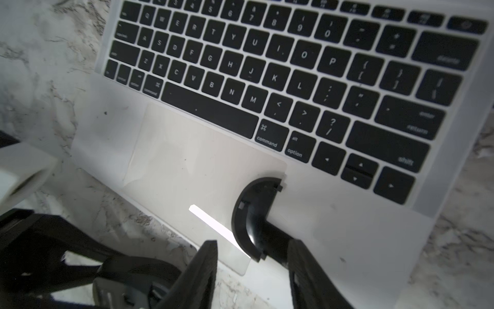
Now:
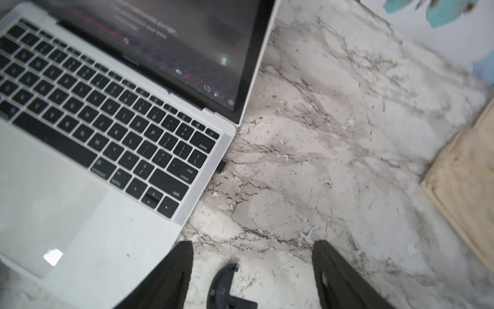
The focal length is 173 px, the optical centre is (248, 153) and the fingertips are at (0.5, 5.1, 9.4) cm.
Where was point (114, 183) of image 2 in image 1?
[293, 154]
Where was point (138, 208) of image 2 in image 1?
[341, 189]
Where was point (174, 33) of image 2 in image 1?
out of view
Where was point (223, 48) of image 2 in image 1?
out of view
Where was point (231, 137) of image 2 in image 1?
out of view
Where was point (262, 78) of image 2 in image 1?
out of view
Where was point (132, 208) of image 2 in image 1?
[333, 189]
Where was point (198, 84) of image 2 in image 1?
out of view
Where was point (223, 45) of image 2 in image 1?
out of view
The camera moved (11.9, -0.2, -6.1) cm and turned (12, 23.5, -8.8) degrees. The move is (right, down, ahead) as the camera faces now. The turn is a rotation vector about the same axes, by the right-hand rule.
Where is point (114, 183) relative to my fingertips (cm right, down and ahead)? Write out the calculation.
Match in image 1: (293, 154)
Lens distortion: small
With the camera's turn undone = (293, 154) rotated by (-12, -23.5, 8.8) degrees = (218, 192)
Shift in x = 218 − 114 = 104 px
Pixels from centre = 218 − 248 = -30 px
Depth = (focal length × move right − pixels from centre × move ahead) / shift = (173 × 11.9 − (-30) × (-6.1)) / 104 = (2058.7 − 183) / 104 = 1875.7 / 104 = 18.0 cm
Right of the camera ≈ -13.9 cm
Down from the camera ≈ 2.9 cm
From the fingertips = (right, down, depth) − fingertips = (-13.9, 2.9, 18.0) − (0.5, 5.1, 9.4) = (-14.4, -2.2, 8.6) cm
Between the fingers? no
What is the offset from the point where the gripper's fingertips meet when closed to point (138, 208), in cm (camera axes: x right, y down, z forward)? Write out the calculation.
Match in image 1: (341, 189)
Lens distortion: small
With the camera's turn undone = (341, 189) rotated by (-12, -23.5, 8.8) degrees = (257, 231)
Shift in x = 257 − 138 = 119 px
Pixels from centre = 257 − 248 = 9 px
Depth = (focal length × move right − pixels from centre × move ahead) / shift = (173 × 11.9 − 9 × (-6.1)) / 119 = (2058.7 − (-54.9)) / 119 = 2113.6 / 119 = 17.8 cm
Right of the camera ≈ -11.4 cm
Down from the camera ≈ 5.3 cm
From the fingertips = (right, down, depth) − fingertips = (-11.4, 5.3, 17.8) − (0.5, 5.1, 9.4) = (-11.9, 0.2, 8.4) cm
Between the fingers? no
